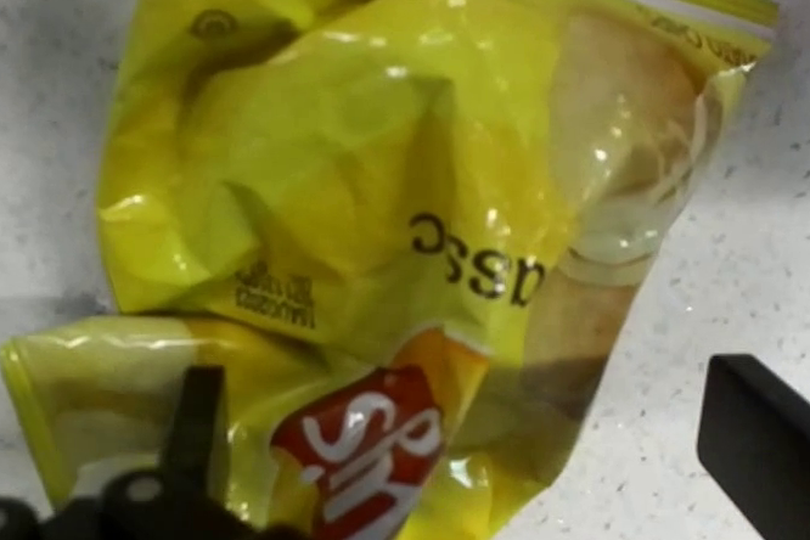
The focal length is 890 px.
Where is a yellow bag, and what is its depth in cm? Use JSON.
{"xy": [352, 159], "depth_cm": 13.2}
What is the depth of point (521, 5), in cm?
13.2
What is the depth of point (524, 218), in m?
0.13
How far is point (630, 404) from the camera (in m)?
0.22
